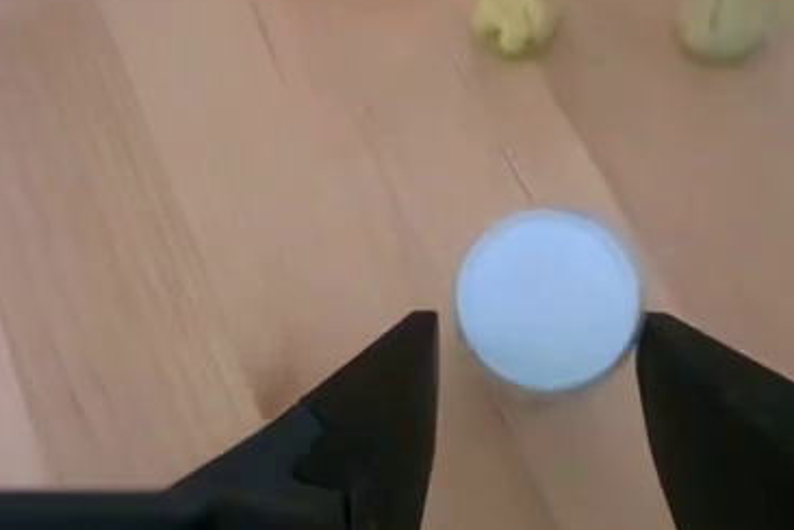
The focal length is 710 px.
finger-to-lone pale bottle gap: 11 mm
